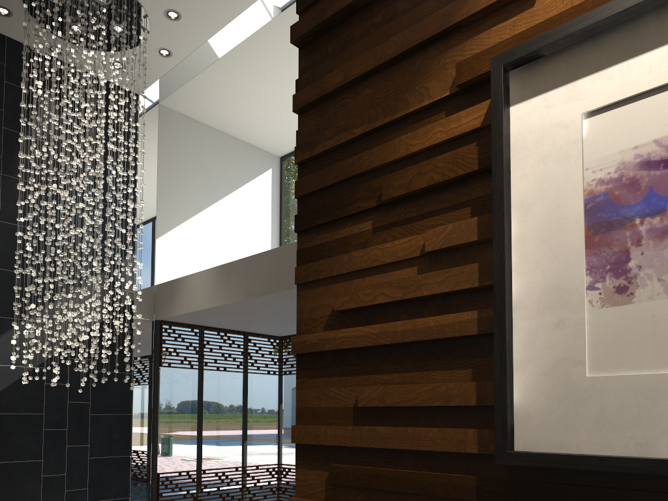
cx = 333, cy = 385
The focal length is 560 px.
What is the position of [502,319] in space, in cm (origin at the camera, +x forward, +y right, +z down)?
(102, 31, -12)

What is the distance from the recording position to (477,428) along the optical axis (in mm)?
1116

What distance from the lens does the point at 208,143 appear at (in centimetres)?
867

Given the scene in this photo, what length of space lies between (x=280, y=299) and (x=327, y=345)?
515 cm

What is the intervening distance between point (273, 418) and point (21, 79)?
569 cm

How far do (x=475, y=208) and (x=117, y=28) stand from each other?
23.6 feet

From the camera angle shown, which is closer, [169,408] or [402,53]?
[402,53]

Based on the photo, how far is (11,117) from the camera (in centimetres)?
665

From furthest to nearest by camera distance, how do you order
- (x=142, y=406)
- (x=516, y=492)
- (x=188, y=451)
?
(x=188, y=451) → (x=142, y=406) → (x=516, y=492)

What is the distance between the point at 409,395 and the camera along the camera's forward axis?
1218mm

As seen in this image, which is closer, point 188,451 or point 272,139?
point 188,451

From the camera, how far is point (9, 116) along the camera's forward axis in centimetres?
664

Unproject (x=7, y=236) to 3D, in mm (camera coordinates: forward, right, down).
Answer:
(6579, -3819, -1745)

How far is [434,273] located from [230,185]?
27.9 feet

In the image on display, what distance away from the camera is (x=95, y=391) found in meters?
7.27

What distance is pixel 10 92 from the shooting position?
6.65 meters

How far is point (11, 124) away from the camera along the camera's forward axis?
262 inches

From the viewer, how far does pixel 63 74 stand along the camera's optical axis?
7.11 meters

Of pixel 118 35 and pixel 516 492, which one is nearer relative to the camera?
pixel 516 492

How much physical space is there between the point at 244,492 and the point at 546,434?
324 inches

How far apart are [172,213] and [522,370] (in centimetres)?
803

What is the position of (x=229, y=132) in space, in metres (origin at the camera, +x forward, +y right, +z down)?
(8.88, -1.65, -4.00)

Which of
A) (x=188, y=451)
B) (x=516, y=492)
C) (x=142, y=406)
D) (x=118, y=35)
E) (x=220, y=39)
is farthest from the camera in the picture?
(x=188, y=451)
